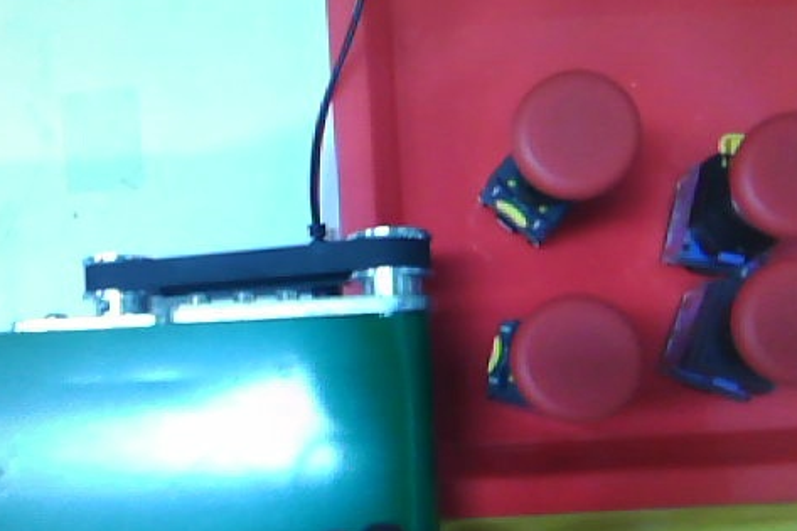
(1) What would you say the width of the red button at (577,123) is in centimetres?
Solution: Looks like 3.6cm.
(2) i need the depth for the red button at (577,123)
Answer in centimetres.
Solution: The red button at (577,123) sits about 24.7cm away.
